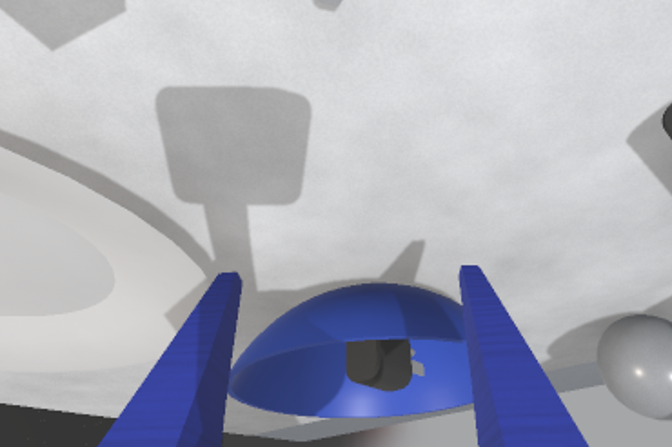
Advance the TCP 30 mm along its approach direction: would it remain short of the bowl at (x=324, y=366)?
no
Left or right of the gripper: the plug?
Aligning the TCP with the plug requires a shift to the right.
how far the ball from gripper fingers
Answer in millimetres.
From the end effector fingertips to the ball it is 190 mm.
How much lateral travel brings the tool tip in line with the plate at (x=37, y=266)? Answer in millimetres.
Laterally, the plate at (x=37, y=266) lies away from the gripper tips by 132 mm to the left.
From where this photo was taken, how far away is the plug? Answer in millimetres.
The plug is at a depth of 200 mm.
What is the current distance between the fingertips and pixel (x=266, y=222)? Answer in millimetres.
Measured from the fingertips, pixel (x=266, y=222) is 47 mm away.
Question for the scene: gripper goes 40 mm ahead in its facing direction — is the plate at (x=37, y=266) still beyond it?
no
